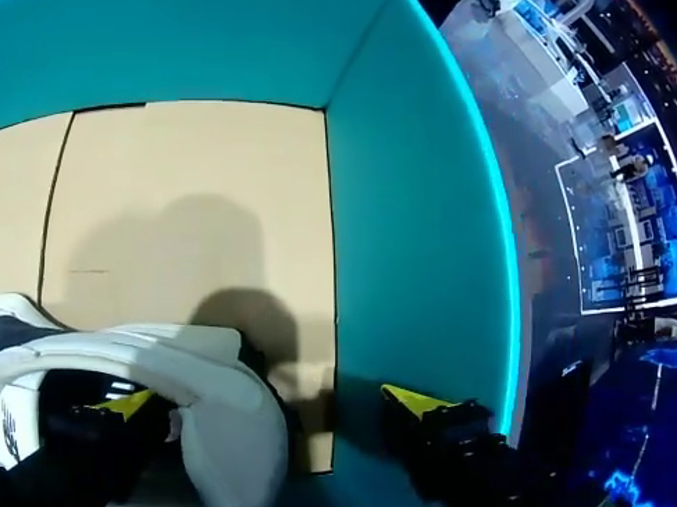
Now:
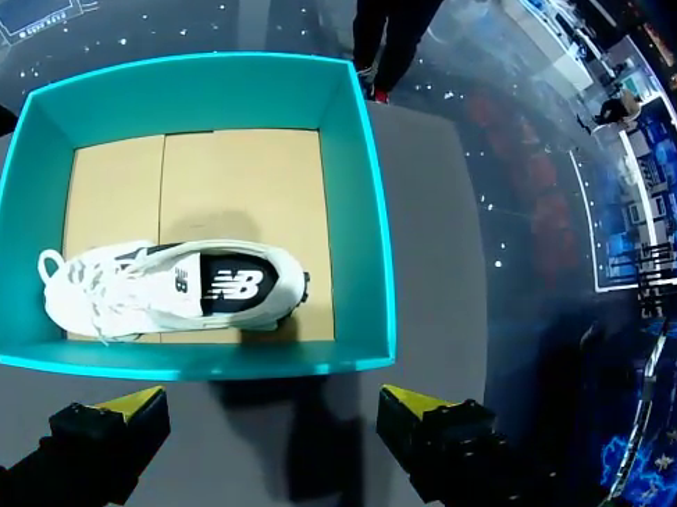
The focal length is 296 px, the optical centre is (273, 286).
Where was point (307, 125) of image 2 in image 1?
[308, 100]
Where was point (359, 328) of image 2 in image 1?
[391, 497]
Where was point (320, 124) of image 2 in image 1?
[331, 98]
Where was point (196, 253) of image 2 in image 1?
[37, 378]
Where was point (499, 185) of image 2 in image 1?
hidden
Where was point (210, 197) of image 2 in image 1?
[124, 219]
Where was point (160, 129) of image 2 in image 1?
[69, 104]
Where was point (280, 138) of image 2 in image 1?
[258, 117]
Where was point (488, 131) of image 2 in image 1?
hidden
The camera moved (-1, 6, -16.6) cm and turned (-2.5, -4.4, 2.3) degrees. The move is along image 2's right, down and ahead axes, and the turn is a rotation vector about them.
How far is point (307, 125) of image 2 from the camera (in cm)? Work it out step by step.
Same point in image 1: (308, 100)
Lens distortion: too large to triangulate
Estimated depth ≈ 35.7 cm
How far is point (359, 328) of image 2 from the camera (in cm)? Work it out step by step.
Same point in image 1: (391, 497)
Lens distortion: too large to triangulate
Estimated depth ≈ 27.9 cm
